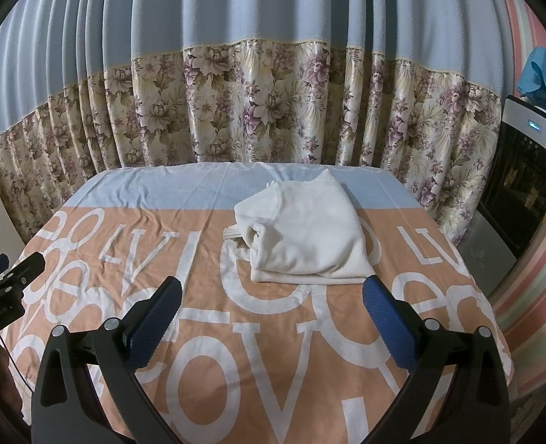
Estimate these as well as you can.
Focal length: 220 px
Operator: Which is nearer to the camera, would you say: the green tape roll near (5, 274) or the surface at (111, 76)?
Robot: This photo doesn't show any green tape roll.
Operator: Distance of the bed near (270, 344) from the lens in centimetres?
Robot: About 24.2 centimetres.
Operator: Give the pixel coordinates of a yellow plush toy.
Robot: I can't find the yellow plush toy in this picture.
